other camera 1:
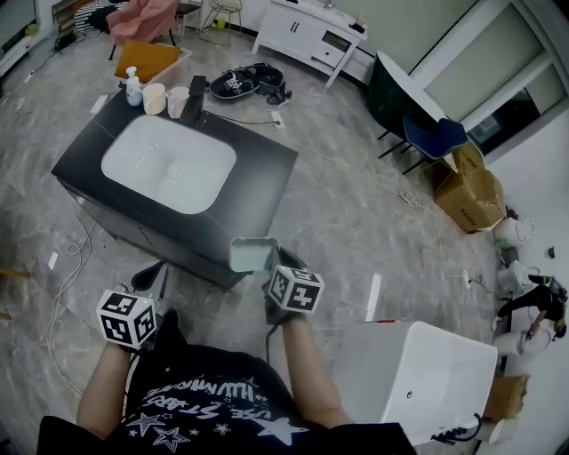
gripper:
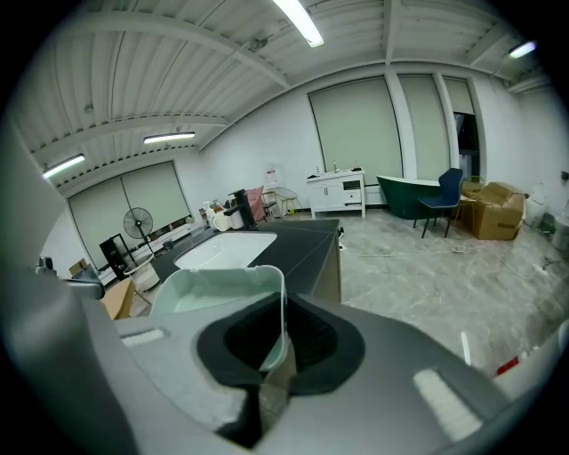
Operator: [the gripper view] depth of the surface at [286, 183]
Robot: 316cm
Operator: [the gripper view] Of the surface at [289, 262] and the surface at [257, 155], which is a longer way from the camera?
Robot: The surface at [257, 155]
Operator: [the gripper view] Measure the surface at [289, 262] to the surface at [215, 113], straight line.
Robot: 404cm
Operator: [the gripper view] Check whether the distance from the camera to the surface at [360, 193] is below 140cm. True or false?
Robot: False
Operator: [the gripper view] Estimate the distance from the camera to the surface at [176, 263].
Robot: 45cm
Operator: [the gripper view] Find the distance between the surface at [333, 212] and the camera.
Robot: 280cm
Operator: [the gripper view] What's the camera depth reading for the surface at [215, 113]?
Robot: 250cm
